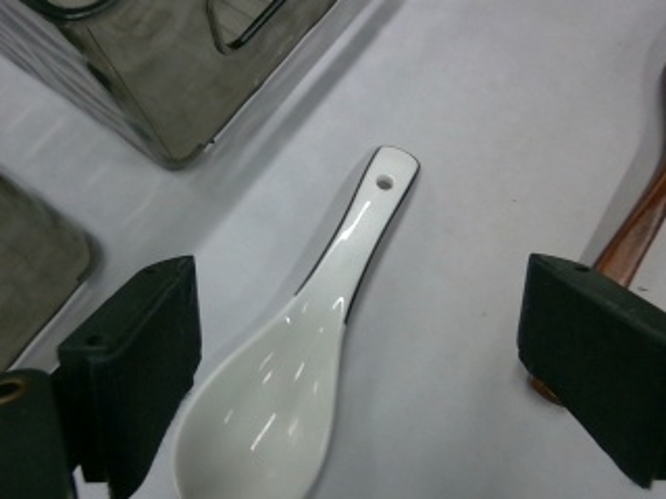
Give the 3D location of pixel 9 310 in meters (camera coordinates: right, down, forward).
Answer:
(-0.093, 0.018, 0.127)

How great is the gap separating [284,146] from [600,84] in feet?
0.430

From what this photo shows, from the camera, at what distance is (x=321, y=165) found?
0.556 ft

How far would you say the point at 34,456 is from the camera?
5.0 centimetres

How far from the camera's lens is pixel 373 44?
185 millimetres

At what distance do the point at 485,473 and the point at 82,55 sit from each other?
16.5 centimetres

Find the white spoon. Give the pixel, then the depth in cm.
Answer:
(300, 354), 15.0 cm

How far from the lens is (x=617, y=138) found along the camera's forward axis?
0.583 feet

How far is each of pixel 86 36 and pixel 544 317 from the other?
0.114m

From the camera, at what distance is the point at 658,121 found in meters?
0.181

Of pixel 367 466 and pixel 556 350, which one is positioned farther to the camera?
pixel 367 466

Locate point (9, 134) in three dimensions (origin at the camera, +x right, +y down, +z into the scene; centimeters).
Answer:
(-12.3, -4.4, 16.8)

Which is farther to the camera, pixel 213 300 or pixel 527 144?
pixel 527 144

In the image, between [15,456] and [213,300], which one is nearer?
[15,456]

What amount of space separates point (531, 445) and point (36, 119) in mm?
212

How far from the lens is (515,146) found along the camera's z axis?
0.175 meters

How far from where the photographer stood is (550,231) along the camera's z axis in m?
0.166

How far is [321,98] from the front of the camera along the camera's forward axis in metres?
0.177
